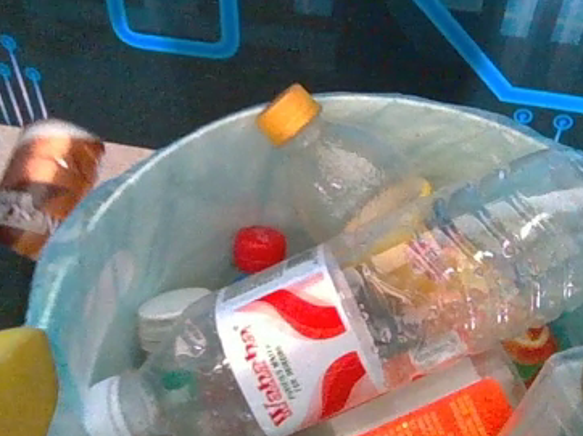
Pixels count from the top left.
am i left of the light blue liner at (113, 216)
no
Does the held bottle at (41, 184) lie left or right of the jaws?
Left, no doubt.
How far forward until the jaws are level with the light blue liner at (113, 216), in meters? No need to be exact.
Around 0.17 meters forward.
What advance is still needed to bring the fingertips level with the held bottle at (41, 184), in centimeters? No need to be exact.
27 centimeters along the approach axis.
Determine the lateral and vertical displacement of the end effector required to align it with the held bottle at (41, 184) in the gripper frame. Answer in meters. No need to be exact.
It's 0.17 meters left and 0.14 meters down in the gripper's frame.
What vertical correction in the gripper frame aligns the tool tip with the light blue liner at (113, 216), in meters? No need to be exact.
Shift 0.09 meters down.
